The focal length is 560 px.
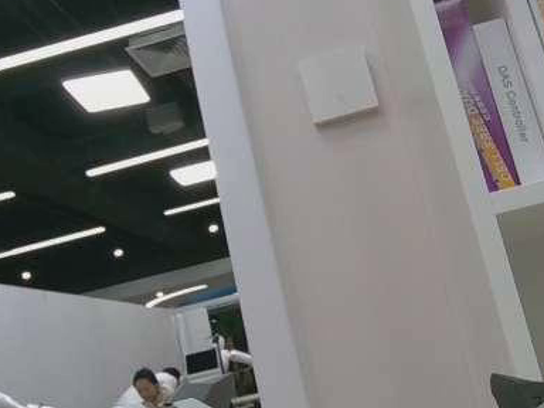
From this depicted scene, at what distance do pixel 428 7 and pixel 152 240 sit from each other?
6325 millimetres

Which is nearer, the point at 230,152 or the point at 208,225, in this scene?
the point at 230,152

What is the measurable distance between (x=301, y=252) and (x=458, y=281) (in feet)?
0.631

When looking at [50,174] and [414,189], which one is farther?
[50,174]

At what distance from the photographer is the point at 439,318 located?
63.0 cm

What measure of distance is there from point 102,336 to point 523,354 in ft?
18.175

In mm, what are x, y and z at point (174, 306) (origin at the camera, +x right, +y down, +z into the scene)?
(-1091, 1173, 6387)

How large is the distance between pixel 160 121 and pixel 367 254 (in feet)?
16.557

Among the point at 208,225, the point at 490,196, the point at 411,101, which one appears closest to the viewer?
the point at 490,196

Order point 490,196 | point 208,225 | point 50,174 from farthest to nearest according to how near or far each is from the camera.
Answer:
1. point 208,225
2. point 50,174
3. point 490,196

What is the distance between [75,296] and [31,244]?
1905 millimetres

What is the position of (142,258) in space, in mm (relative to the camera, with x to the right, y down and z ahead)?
(-1476, 640, 6566)

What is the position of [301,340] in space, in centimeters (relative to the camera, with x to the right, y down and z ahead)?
(3.5, 16.5, 66.0)

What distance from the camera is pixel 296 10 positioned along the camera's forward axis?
0.762m

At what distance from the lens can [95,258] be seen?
264.55 inches

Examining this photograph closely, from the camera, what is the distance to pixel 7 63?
4304 millimetres

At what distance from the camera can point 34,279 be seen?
677.7 cm

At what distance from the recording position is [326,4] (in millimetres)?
755

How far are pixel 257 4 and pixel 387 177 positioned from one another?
29.6cm

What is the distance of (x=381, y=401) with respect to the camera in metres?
0.622

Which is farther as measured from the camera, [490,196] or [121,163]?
[121,163]

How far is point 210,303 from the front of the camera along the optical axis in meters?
5.984

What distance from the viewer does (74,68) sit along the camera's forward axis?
499.5 centimetres
